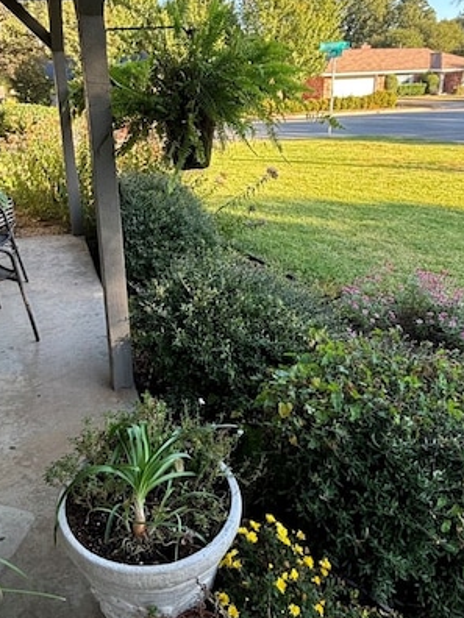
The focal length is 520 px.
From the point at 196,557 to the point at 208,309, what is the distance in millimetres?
1413

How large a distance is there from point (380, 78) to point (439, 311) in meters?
37.3

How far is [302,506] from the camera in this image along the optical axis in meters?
1.86

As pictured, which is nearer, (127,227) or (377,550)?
(377,550)

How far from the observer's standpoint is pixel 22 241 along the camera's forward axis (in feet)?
17.7

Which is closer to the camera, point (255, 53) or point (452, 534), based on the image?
point (452, 534)

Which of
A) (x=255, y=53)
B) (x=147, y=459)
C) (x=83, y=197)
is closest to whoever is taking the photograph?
(x=147, y=459)

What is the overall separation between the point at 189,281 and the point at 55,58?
3199mm

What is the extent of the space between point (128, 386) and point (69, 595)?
47.3 inches

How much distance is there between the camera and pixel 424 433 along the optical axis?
1.75m

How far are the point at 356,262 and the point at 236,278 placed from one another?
103 inches

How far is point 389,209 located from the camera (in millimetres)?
7458

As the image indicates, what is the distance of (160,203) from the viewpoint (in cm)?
421

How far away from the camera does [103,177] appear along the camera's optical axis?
242 centimetres

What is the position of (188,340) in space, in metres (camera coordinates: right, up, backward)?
(-0.23, -0.14, -2.53)

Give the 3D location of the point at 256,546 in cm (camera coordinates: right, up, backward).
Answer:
(6, -72, -166)

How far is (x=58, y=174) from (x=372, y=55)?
3784cm

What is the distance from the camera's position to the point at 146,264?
370 centimetres

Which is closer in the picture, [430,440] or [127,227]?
[430,440]

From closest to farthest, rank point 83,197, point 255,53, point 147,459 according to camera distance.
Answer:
point 147,459 → point 255,53 → point 83,197

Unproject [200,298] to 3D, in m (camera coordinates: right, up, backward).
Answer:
(-0.18, 0.06, -2.68)

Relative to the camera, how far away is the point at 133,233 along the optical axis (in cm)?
398

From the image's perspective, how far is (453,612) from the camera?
1.69 meters
